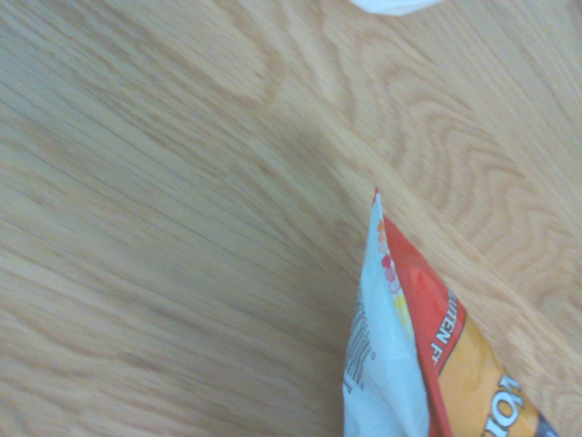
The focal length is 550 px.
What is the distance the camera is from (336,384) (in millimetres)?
178

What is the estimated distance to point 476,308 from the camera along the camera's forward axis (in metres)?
0.222

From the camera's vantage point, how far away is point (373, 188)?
19.2 centimetres

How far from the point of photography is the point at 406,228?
0.201 meters
